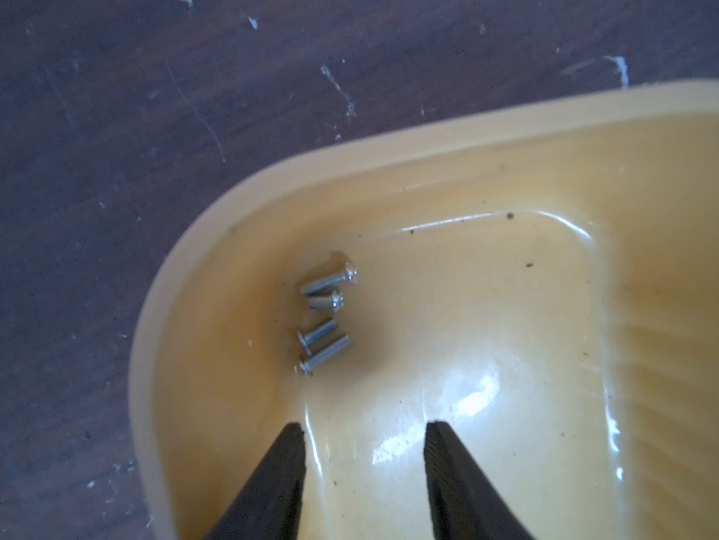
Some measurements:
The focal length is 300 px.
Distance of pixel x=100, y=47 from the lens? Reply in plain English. That's 11.8 centimetres.
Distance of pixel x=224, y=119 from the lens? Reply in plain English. That's 12.1 centimetres.
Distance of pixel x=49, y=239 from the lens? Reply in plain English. That's 12.5 centimetres.
